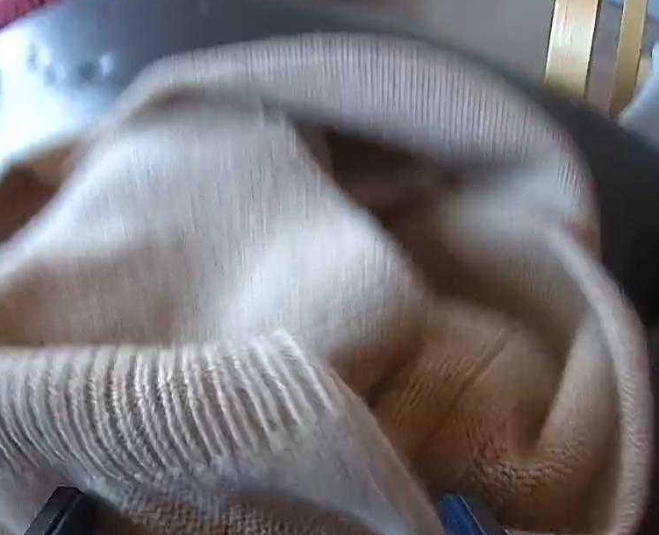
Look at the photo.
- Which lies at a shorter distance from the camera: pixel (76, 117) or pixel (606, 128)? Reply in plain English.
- Of pixel (76, 117) and pixel (606, 128), the camera is closer to pixel (606, 128).
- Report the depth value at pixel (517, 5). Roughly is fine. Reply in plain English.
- The z-distance from the camera to pixel (517, 5) is 159 cm.
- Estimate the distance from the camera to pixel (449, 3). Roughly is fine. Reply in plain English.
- The image puts pixel (449, 3) at a depth of 163 cm.
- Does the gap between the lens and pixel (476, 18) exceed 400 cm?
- No
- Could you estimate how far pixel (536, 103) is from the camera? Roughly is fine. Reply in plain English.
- The camera is separated from pixel (536, 103) by 31 cm.
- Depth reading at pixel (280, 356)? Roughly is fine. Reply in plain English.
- The distance between the lens and pixel (280, 356) is 9 cm.
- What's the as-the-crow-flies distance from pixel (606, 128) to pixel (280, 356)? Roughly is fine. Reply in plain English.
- The distance separating pixel (606, 128) and pixel (280, 356) is roughly 29 cm.
